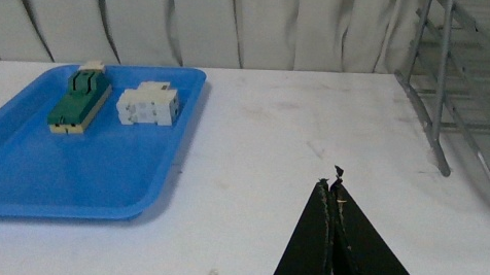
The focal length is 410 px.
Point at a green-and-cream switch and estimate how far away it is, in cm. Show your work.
Location: (81, 101)
Edge pixels: (66, 91), (97, 112)
Span in pixels = √((97 - 66)² + (112 - 91)²) = 37 px
Real span ≈ 5.7 cm
Depth = focal length × real span / span in pixels = 410 × 5.7 / 37 = 63.2 cm
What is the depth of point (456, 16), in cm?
50.3
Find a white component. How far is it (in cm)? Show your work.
Location: (149, 105)
Edge pixels: (117, 102), (179, 104)
Span in pixels = √((179 - 117)² + (104 - 102)²) = 62 px
Real span ≈ 8.4 cm
Depth = focal length × real span / span in pixels = 410 × 8.4 / 62 = 55.5 cm
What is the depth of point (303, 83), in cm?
71.7
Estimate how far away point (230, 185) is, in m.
0.490
